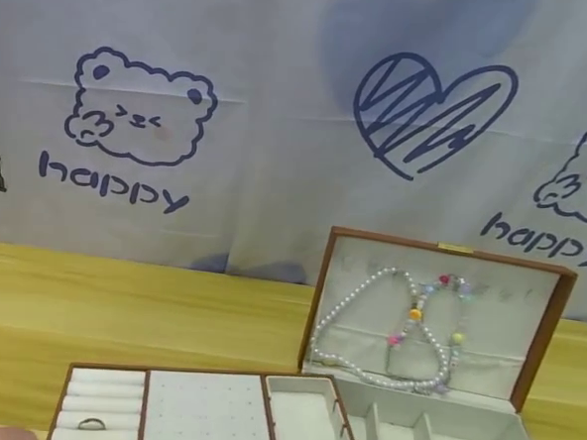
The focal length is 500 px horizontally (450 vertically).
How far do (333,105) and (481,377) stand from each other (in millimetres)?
367

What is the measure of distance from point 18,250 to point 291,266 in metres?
0.406

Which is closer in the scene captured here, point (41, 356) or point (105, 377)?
point (105, 377)

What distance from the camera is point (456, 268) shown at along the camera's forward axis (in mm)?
521

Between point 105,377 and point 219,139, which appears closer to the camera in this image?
point 105,377

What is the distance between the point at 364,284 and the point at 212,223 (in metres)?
0.266

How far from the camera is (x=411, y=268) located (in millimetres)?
520

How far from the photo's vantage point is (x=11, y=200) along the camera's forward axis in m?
0.670

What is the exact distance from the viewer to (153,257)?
733 mm

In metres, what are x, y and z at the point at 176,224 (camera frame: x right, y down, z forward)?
(-0.168, 0.007, 0.699)

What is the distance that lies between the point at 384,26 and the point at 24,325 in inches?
21.81

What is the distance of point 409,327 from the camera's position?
528mm

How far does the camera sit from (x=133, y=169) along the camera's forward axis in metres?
0.650

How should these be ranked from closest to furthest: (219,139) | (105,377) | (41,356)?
(105,377)
(41,356)
(219,139)

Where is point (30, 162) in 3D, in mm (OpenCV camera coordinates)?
(-353, -86, 633)

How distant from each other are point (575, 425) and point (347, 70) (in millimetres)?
512

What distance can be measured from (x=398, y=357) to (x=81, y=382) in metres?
0.336

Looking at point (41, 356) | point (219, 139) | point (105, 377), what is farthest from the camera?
point (219, 139)

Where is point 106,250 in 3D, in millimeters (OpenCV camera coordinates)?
(-282, 52, 724)

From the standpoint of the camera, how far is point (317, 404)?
0.400 metres

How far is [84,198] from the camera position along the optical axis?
2.192 feet

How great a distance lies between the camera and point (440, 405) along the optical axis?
0.545m
